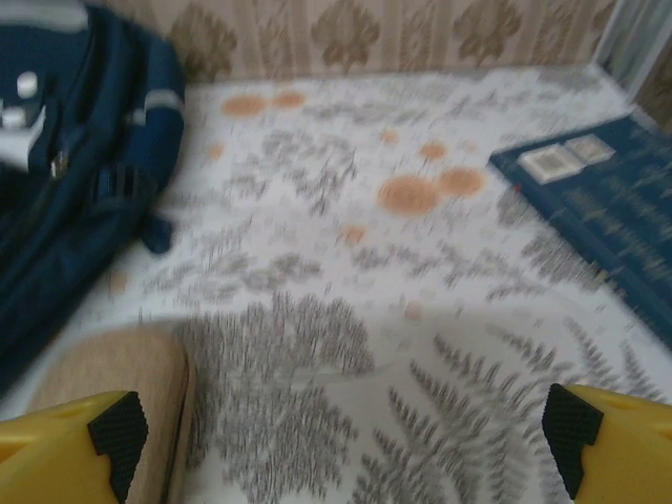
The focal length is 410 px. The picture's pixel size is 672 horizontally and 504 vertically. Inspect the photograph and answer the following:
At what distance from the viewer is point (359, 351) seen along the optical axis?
8.29 inches

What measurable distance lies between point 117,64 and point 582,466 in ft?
1.21

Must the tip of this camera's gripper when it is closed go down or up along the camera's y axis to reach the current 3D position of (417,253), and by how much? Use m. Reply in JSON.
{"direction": "up", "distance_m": 0.034}

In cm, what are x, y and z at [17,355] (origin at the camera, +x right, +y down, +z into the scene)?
(-15.6, 5.0, 19.6)

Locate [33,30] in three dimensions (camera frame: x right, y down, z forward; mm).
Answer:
(-245, -176, 324)

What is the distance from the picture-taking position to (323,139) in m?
0.33

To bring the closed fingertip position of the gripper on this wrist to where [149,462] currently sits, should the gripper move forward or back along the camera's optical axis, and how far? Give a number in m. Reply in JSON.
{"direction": "forward", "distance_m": 0.053}

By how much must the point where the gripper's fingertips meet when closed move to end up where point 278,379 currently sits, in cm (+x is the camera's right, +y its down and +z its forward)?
(-3.1, 2.8, 10.9)

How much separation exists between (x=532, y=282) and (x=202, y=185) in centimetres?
23.0

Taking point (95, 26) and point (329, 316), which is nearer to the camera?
point (329, 316)

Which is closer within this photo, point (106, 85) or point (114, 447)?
point (114, 447)

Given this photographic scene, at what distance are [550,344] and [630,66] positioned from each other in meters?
0.35

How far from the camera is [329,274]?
24.3cm

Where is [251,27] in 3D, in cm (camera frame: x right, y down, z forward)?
(-8.4, -21.5, 39.1)

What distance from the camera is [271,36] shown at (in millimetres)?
398

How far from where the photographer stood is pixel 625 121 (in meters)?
0.32

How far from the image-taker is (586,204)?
0.857 ft

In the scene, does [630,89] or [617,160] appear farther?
[630,89]

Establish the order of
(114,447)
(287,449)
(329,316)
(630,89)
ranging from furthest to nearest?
(630,89), (329,316), (287,449), (114,447)

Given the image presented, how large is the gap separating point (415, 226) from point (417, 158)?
72 millimetres

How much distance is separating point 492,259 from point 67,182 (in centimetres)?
25.7

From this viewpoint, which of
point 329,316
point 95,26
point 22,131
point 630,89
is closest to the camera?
point 329,316

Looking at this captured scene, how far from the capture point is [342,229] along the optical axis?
266 mm

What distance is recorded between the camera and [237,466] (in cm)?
17.7

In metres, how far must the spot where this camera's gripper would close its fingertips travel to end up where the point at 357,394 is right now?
0.11

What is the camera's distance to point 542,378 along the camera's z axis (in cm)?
19.8

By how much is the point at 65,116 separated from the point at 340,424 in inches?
10.70
